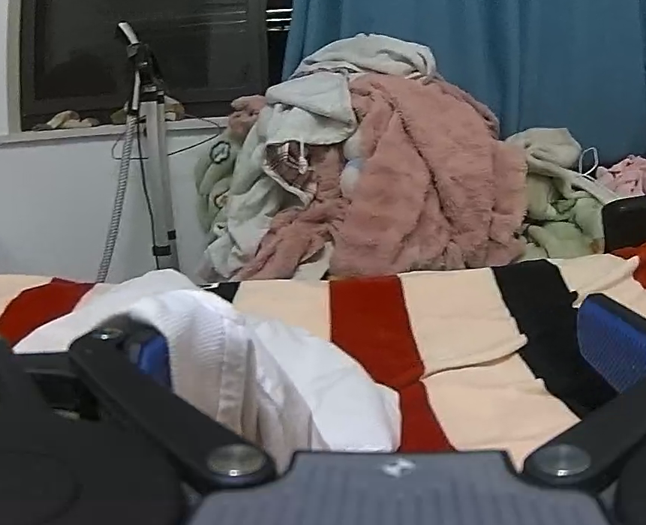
(1) camera to the light tripod at pixel (x=152, y=168) distance pls
[A] 149 cm
[B] 101 cm
[C] 69 cm
[D] 47 cm
Solution: [A]
(2) The spot at (x=528, y=186): more than 300 cm from the lens or not?
[A] Yes
[B] No
Solution: [B]
(3) From the camera, how far is the spot at (x=374, y=112)?
[A] 268 cm
[B] 580 cm
[C] 1253 cm
[D] 124 cm
Solution: [D]
(4) The spot at (x=265, y=139) is how far from the camera?
[A] 133 cm
[B] 261 cm
Solution: [A]
(5) Does the spot at (x=188, y=2) appear deeper in the image than the spot at (x=356, y=84)?
[A] No
[B] Yes
Solution: [B]
(6) The spot at (x=265, y=139) and the light tripod at pixel (x=152, y=168): distance?
[A] 37 cm
[B] 328 cm
[C] 159 cm
[D] 77 cm
Solution: [A]
(7) From this vantage point, how far off is the spot at (x=373, y=139)?
[A] 33 cm
[B] 63 cm
[C] 123 cm
Solution: [C]
